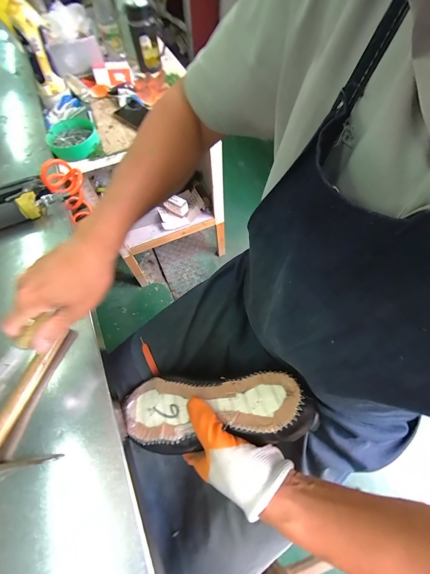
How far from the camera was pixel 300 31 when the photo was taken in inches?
7.17

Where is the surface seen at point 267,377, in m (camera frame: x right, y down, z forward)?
(0.065, 0.111, 0.292)

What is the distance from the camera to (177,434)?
0.952ft

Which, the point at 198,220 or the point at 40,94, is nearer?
the point at 40,94

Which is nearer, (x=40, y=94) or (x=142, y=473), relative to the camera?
(x=142, y=473)

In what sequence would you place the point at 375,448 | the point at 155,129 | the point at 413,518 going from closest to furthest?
1. the point at 413,518
2. the point at 155,129
3. the point at 375,448

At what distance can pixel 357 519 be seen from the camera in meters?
0.206

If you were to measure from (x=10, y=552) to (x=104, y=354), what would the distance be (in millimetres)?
253

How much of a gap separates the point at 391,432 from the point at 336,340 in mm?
226

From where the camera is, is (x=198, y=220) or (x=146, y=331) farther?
(x=198, y=220)

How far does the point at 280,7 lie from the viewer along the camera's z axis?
0.184 meters

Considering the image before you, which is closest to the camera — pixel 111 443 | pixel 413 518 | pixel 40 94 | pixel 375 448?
pixel 413 518

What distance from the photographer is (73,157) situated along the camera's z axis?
1.907 ft

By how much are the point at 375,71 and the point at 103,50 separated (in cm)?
102.7

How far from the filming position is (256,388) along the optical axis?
289 millimetres

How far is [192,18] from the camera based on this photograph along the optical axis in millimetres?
1614

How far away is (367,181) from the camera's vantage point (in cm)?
15.9

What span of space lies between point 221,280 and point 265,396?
0.668 ft

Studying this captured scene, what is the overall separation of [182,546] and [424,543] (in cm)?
31.0

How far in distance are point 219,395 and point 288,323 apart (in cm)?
13.3

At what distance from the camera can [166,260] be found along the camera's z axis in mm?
1245

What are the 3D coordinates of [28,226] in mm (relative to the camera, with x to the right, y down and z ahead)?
(-360, -117, 459)

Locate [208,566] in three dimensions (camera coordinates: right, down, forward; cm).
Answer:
(-0.8, 37.4, 31.8)
